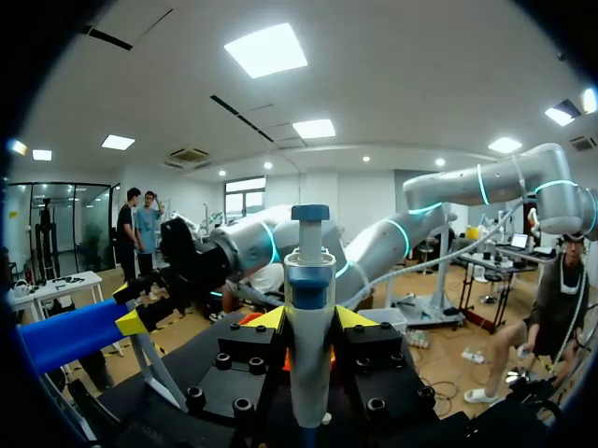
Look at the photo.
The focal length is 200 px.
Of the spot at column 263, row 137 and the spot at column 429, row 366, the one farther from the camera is the spot at column 263, row 137.
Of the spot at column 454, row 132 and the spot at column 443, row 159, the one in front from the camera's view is the spot at column 454, row 132.
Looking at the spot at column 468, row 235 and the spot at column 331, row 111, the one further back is the spot at column 468, row 235.
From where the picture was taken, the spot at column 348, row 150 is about 12.3 feet away.
